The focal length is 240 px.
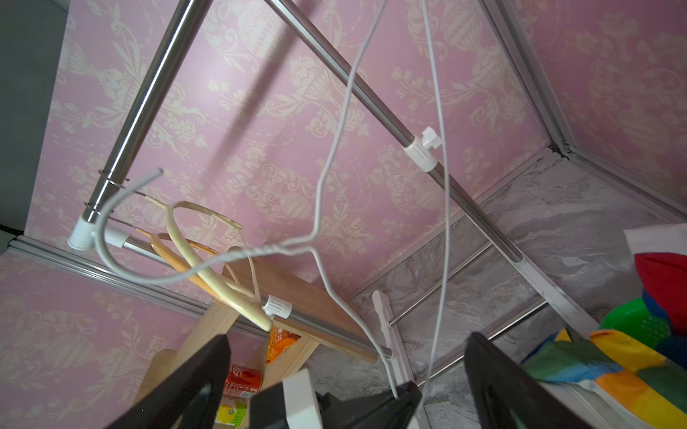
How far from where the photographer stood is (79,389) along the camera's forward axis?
2.068 ft

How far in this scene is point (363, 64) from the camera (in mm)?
504

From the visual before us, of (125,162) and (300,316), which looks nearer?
(125,162)

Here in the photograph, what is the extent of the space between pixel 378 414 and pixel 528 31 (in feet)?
2.070

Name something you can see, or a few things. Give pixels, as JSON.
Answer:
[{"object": "white wire hanger", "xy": [319, 192]}]

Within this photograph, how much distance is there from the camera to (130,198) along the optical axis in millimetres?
651

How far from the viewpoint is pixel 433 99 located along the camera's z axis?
1.817 ft

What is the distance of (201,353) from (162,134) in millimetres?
643

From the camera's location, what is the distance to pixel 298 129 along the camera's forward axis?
0.573m

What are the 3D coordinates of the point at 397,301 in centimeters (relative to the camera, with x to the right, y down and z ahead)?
(16.5, 26.2, 74.5)

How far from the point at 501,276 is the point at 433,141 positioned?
15.99 inches

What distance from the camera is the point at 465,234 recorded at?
2.228 ft

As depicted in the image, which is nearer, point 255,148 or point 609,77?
point 609,77

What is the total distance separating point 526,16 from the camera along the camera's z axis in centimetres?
43.3

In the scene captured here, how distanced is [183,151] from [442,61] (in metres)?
0.625

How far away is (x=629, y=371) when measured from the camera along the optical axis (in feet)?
0.859

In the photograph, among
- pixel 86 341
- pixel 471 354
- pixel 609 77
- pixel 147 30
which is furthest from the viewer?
pixel 86 341

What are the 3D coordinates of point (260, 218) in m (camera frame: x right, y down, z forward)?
(-0.250, 0.023, 0.718)
